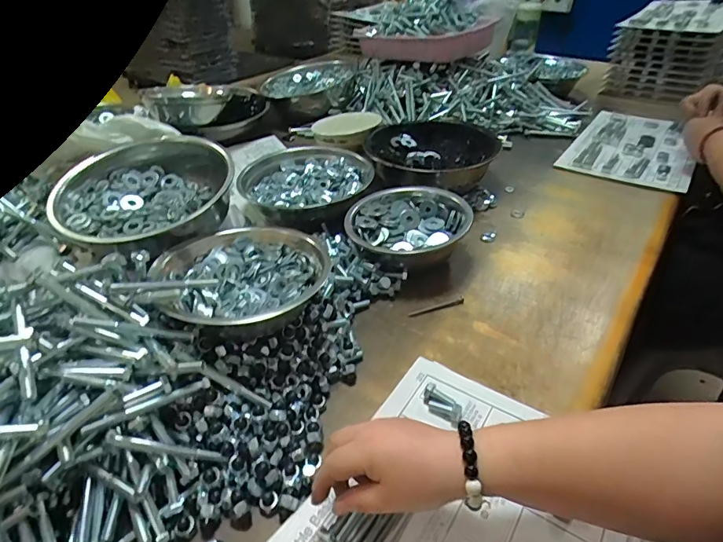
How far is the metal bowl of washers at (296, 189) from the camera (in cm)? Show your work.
Edge pixels: (235, 182), (372, 182)
True size ≈ 23.3 cm
Size in the image = 372 - 235 = 137 px
Focal length ≈ 450 px
Depth = focal length * true size / size in the image = 450 * 23.3 / 137 = 76.5 cm
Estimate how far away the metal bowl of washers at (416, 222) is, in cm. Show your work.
Edge pixels: (343, 227), (473, 221)
True size ≈ 18.7 cm
Size in the image = sqrt((473 - 343)^2 + (227 - 221)^2) = 130 px
Depth = focal length * true size / size in the image = 450 * 18.7 / 130 = 64.7 cm
